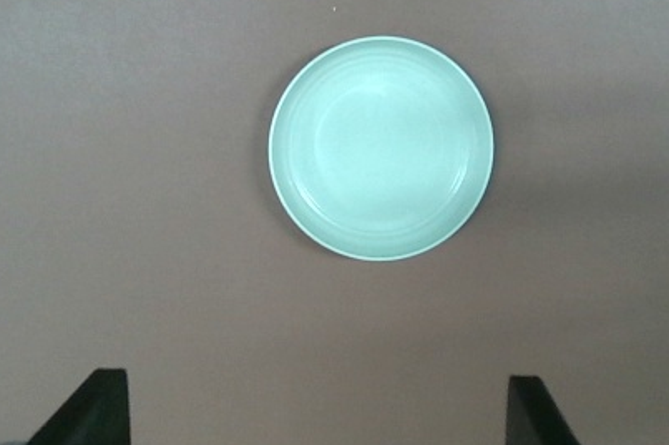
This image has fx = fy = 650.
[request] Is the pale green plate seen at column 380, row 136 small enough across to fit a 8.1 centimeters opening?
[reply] No
